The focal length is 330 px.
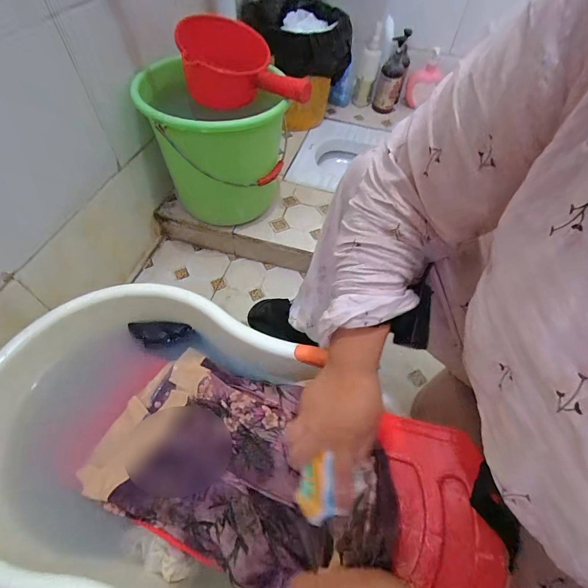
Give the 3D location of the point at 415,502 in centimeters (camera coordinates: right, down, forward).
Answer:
(13.0, 22.2, 34.6)

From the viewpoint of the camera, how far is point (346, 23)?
1.08 metres

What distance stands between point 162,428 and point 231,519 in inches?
7.07

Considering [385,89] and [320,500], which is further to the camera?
[385,89]

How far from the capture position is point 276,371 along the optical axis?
55.8 centimetres

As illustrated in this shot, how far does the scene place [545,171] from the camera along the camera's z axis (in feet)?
0.63

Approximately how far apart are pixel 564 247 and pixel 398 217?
0.14 metres

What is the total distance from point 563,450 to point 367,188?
24.6 centimetres

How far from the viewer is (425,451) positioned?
14.52 inches

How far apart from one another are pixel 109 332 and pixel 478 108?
1.952 ft

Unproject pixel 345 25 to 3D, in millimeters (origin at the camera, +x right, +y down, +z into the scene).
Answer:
(169, -886, 1075)

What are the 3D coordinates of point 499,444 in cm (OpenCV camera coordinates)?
(15.4, 11.3, 24.4)

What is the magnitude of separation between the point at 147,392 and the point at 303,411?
0.998ft

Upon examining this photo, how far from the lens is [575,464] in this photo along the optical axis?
18.3 cm

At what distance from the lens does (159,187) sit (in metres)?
0.80

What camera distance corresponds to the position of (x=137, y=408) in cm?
51.6

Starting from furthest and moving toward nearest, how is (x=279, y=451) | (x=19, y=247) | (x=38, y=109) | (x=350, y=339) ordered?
1. (x=19, y=247)
2. (x=38, y=109)
3. (x=279, y=451)
4. (x=350, y=339)

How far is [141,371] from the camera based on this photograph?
0.60 meters

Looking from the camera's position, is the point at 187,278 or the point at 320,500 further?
the point at 187,278

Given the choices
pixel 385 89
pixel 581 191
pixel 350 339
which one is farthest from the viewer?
pixel 385 89

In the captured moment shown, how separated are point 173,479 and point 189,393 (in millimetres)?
121

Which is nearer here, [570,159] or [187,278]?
[570,159]

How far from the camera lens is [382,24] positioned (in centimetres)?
116.0
